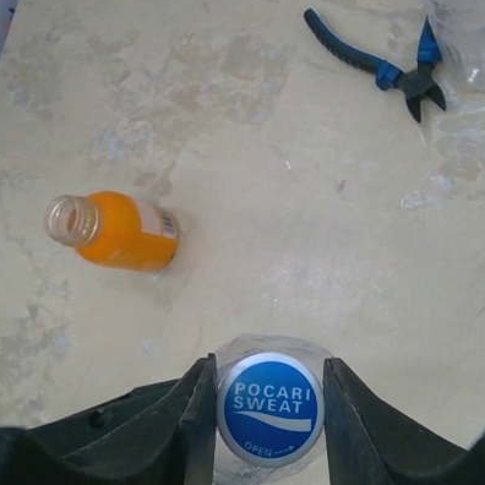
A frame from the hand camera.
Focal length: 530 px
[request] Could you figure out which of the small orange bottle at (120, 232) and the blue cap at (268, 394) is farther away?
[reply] The small orange bottle
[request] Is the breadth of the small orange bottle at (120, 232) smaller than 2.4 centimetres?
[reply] No
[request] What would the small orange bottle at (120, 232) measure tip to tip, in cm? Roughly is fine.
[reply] Roughly 12 centimetres
